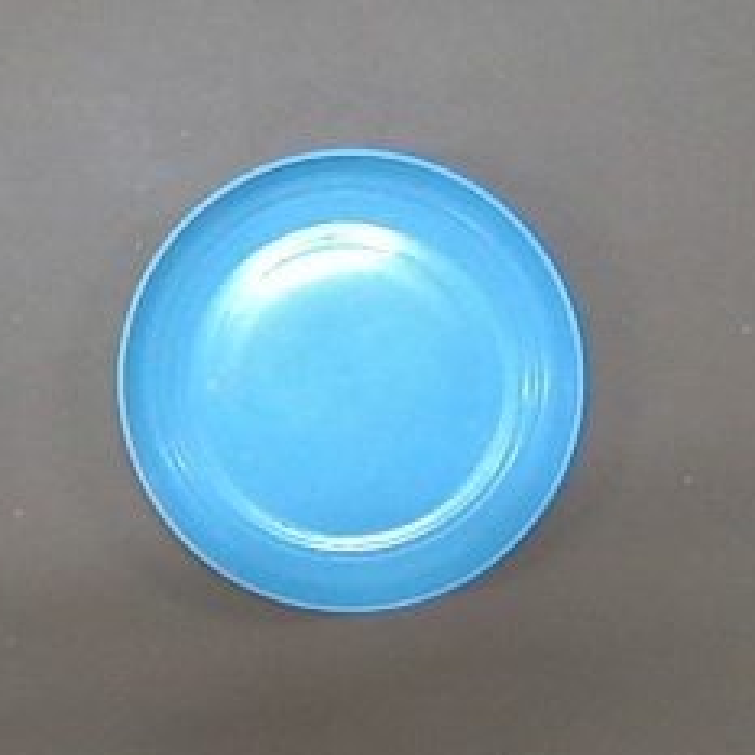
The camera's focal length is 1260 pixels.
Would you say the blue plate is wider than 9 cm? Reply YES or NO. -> YES
